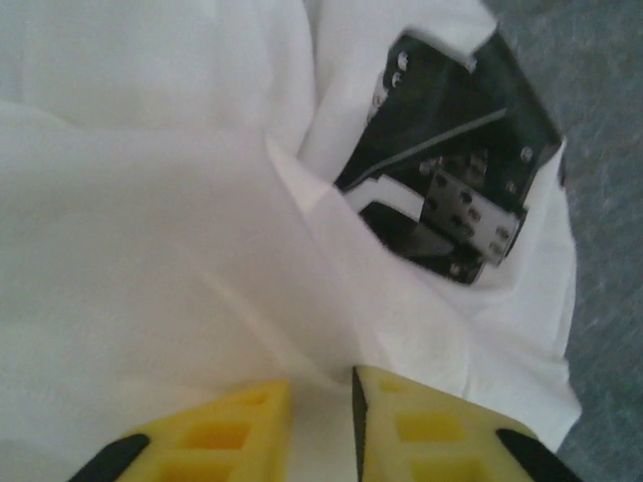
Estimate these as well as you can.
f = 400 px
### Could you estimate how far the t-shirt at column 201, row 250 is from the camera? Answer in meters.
~0.083 meters

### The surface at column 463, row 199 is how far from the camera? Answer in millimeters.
~119 millimeters

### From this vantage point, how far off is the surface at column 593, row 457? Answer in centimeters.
~23.0 centimeters

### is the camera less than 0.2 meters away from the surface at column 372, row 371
yes

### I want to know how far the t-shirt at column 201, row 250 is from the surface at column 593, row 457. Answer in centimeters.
~26.9 centimeters

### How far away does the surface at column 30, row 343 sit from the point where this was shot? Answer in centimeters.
~7.8 centimeters

